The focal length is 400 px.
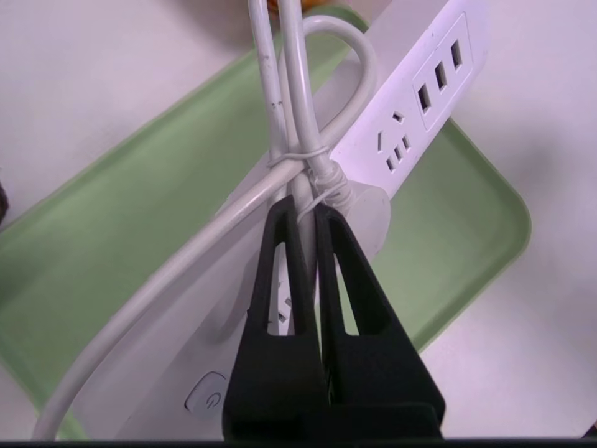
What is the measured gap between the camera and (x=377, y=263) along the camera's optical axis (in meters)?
0.328

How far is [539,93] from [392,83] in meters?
0.266

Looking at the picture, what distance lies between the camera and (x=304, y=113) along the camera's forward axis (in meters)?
0.164

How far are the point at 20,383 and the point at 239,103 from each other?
269mm

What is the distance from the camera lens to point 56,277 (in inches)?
11.24

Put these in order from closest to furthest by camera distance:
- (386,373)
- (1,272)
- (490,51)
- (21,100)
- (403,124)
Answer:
(386,373) → (403,124) → (1,272) → (21,100) → (490,51)

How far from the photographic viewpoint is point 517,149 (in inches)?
14.54

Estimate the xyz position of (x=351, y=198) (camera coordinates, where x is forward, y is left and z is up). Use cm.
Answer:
(17.5, -2.3, 1.1)

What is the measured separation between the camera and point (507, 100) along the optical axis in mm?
377

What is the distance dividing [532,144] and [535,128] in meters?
0.017

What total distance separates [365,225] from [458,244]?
18.5cm

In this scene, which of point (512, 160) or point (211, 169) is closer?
point (211, 169)

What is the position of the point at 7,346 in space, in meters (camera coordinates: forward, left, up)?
(0.272, 0.210, -0.088)

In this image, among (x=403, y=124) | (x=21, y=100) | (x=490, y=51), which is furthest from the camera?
(x=490, y=51)

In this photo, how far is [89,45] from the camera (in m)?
0.325

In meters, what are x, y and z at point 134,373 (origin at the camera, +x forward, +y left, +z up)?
(0.164, 0.070, -0.063)

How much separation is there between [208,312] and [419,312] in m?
0.212

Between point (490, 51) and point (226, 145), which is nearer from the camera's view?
point (226, 145)

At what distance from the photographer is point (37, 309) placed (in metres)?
0.279

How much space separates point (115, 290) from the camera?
0.291 metres

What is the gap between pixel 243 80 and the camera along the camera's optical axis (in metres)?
0.337

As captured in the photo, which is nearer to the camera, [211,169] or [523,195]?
[211,169]
